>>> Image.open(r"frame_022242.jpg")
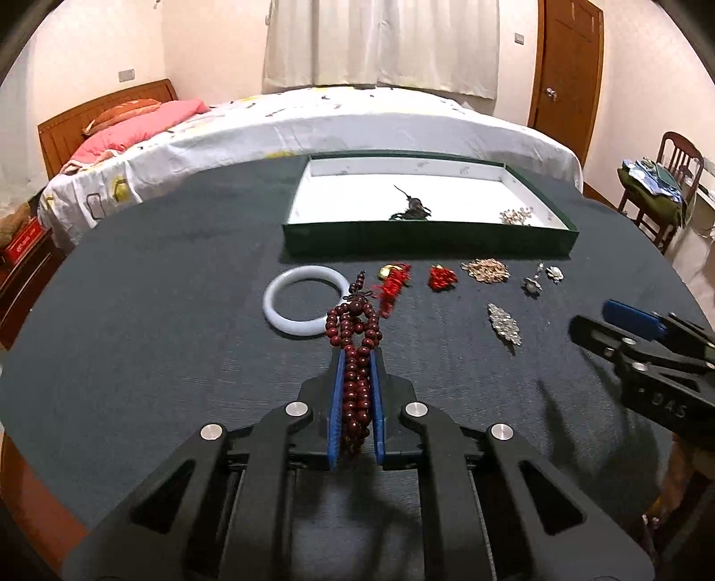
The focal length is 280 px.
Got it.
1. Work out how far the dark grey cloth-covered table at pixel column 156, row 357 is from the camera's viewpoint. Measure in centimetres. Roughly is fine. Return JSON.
{"estimate_cm": 17}
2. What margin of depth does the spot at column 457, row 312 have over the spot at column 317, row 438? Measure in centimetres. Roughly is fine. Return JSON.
{"estimate_cm": 14}
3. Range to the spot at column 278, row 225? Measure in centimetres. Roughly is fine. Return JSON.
{"estimate_cm": 30}
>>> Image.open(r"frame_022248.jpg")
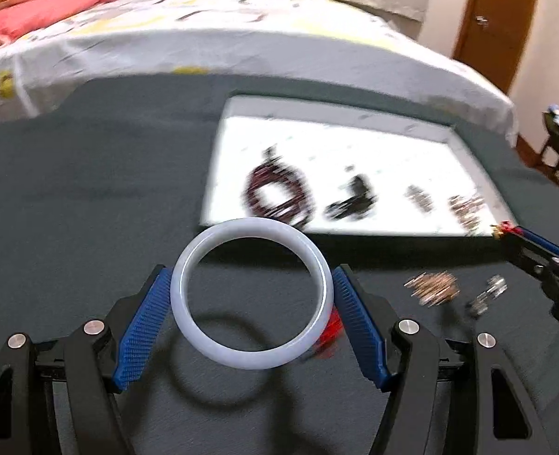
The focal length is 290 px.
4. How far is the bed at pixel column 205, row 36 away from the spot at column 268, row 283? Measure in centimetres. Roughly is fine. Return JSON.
{"estimate_cm": 50}
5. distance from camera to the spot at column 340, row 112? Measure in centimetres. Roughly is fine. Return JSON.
{"estimate_cm": 34}
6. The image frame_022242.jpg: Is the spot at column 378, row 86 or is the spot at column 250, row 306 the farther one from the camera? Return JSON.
{"estimate": "spot at column 378, row 86"}
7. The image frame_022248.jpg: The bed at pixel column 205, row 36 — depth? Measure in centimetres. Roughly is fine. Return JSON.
{"estimate_cm": 45}
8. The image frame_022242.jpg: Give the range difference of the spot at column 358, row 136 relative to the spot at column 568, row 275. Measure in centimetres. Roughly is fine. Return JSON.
{"estimate_cm": 32}
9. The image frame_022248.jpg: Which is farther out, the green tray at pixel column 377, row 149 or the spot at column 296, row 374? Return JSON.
{"estimate": "green tray at pixel column 377, row 149"}
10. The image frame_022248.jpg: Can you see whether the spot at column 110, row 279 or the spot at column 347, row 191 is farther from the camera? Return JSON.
{"estimate": "spot at column 347, row 191"}
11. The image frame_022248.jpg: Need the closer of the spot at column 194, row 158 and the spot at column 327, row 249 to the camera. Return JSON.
{"estimate": "spot at column 327, row 249"}
